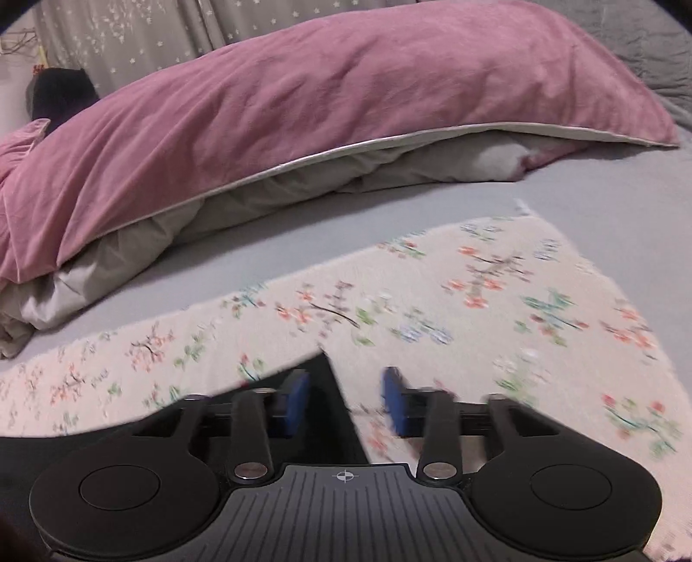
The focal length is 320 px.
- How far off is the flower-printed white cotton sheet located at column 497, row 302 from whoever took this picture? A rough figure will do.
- roughly 7 inches
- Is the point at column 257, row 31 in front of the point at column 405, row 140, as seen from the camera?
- no
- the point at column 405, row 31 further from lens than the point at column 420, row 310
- yes
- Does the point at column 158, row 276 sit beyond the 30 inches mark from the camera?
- no
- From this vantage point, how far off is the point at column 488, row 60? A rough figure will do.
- roughly 9 inches
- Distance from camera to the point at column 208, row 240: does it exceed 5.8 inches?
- yes
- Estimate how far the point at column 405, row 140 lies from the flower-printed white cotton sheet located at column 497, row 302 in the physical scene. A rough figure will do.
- roughly 6 inches
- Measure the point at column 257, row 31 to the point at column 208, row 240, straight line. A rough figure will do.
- roughly 72 inches
